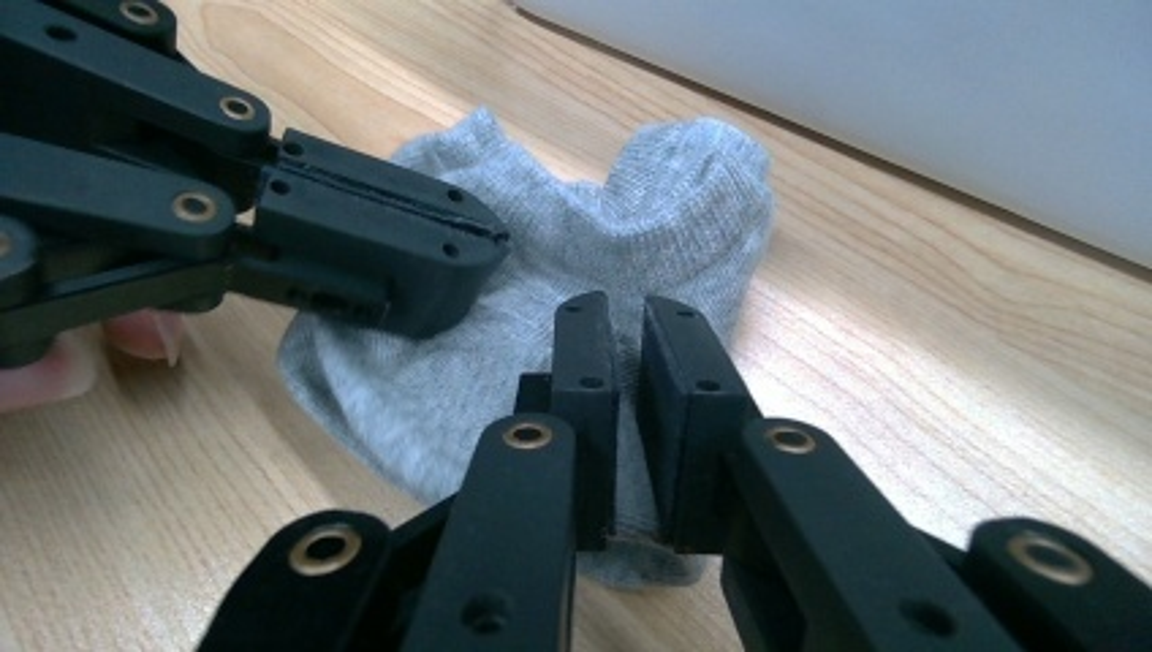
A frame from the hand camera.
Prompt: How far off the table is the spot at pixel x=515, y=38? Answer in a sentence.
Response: Its height is 0.000 metres.

